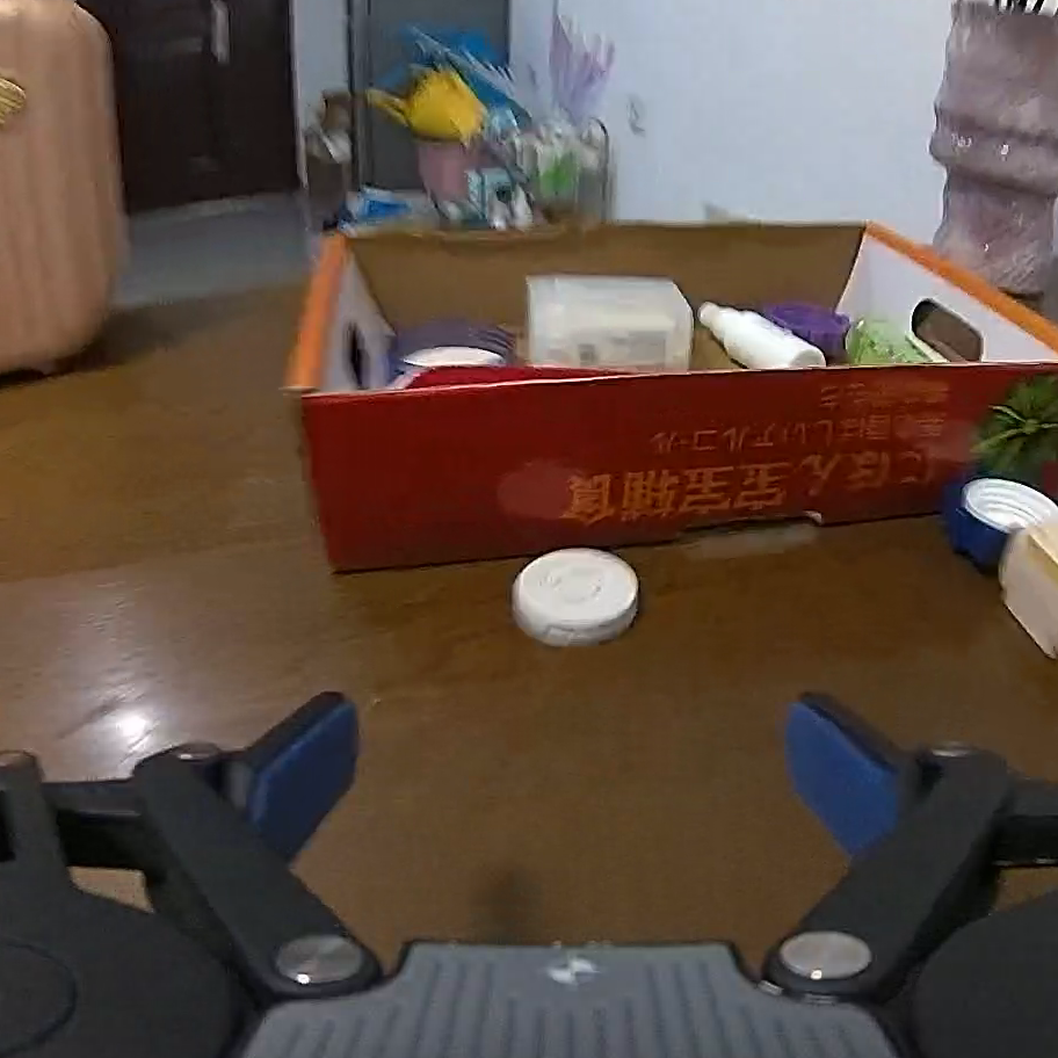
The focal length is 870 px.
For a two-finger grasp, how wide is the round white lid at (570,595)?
Approximately 4.1 centimeters
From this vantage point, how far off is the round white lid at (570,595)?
Approximately 28.7 centimeters
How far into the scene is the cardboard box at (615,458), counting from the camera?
Approximately 30.3 centimeters
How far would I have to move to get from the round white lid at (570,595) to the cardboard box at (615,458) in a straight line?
Approximately 5.1 centimeters
